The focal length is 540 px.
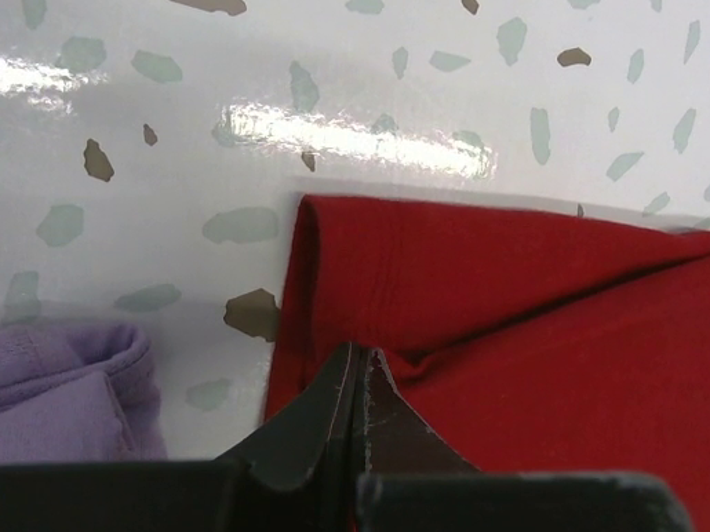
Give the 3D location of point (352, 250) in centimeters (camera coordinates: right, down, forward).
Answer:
(-0.1, -0.5, 16.3)

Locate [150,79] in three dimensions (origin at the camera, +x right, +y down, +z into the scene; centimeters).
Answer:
(-5.1, -4.7, 13.7)

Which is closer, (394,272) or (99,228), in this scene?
(99,228)

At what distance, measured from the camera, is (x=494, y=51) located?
0.167m

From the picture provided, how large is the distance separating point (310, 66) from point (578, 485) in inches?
5.45

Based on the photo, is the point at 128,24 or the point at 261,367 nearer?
the point at 128,24

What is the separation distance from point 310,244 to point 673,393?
0.196m

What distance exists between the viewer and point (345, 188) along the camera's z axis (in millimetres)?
161

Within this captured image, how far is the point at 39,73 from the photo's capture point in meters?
0.130

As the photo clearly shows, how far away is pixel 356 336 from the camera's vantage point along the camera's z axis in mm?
175

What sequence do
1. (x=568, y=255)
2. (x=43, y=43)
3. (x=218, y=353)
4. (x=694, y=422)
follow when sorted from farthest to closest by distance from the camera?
(x=694, y=422), (x=568, y=255), (x=218, y=353), (x=43, y=43)

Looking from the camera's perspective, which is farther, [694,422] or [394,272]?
[694,422]

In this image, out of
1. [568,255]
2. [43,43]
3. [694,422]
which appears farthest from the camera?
[694,422]

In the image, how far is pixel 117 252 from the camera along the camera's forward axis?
14.5cm

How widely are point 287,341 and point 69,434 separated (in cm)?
6.3

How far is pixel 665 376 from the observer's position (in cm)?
23.8

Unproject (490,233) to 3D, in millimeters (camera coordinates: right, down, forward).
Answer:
(45, -11, 178)

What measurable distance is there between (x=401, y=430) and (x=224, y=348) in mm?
88

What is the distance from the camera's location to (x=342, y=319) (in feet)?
0.558

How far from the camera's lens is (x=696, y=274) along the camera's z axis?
0.222 meters

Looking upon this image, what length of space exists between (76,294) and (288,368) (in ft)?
0.205

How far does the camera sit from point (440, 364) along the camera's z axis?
7.51 inches

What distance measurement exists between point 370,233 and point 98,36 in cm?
8.6
